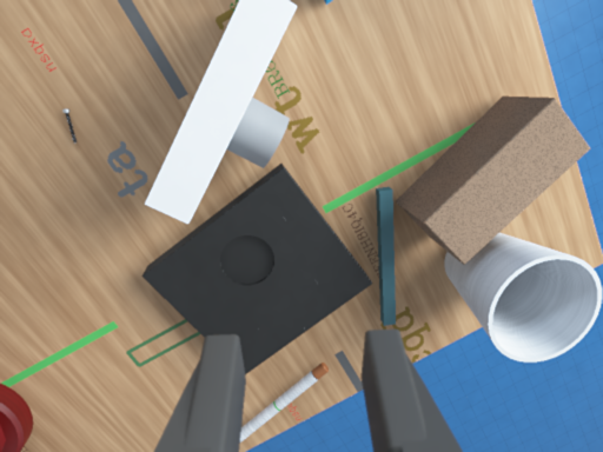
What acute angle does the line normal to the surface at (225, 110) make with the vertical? ~0°
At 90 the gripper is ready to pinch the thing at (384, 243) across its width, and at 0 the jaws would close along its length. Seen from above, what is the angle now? ~86°
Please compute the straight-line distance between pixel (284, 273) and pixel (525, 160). ~19.4 cm
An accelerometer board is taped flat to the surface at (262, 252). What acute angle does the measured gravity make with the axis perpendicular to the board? ~0°
